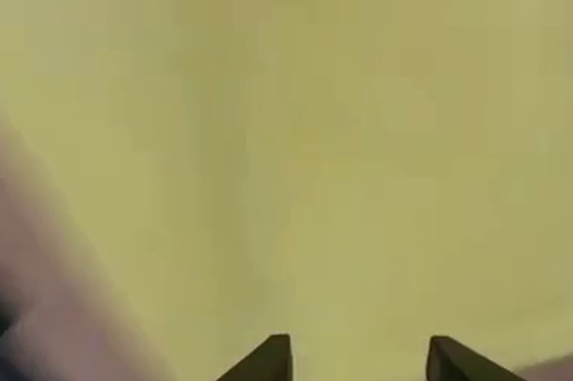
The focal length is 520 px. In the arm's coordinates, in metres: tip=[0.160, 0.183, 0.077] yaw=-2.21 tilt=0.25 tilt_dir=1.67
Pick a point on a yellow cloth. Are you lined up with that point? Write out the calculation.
Yellow cloth: pixel (367, 162)
Going straight down, the gripper lands at: (388, 193)
Offset right in the image ≈ -0.008 m
Offset up in the image ≈ 0.011 m
Image right, in the arm's axes = (cos(yaw), sin(yaw)) = (cos(-2.21), sin(-2.21)) = (-0.597, -0.803)
Image up, in the arm's axes = (-sin(yaw), cos(yaw)) = (0.803, -0.597)
Move = offset right · image right + offset up · image up = -0.008 · (-0.597, -0.803) + 0.011 · (0.803, -0.597) = (0.014, 0.000) m
New position = tip + move = (0.160, 0.183) + (0.014, 0.000) = (0.174, 0.183) m
Length of the move = √(0.014² + 0.000²) = 0.014 m
Lined up (within 0.02 m)? 0.014 < 0.02, so yes
